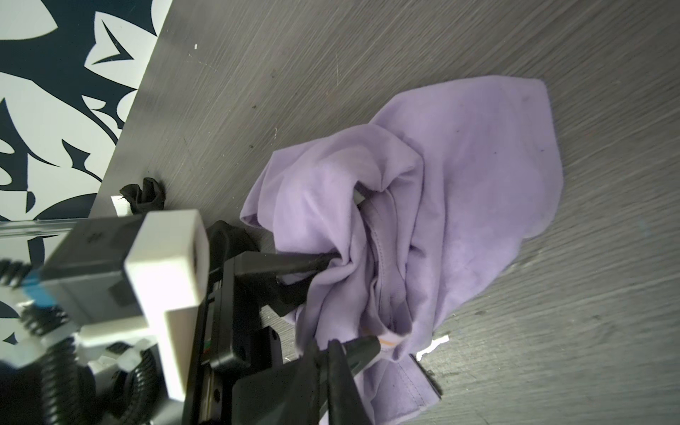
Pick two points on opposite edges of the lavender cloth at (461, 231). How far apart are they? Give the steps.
Physical span ≈ 16.2 cm
Opposite edges: (307, 298), (561, 188)
Apparent span = √((561 − 307)² + (298 − 188)²) = 277 px
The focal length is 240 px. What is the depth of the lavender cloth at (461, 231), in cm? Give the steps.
Depth = focal length × physical span ÷ apparent span = 240 × 16.2 ÷ 277 = 14.0 cm
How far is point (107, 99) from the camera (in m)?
0.500
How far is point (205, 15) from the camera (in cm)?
33.4
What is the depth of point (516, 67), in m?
0.150
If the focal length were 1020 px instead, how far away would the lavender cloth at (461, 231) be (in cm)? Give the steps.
Depth = focal length × physical span ÷ apparent span = 1020 × 16.2 ÷ 277 = 59.7 cm
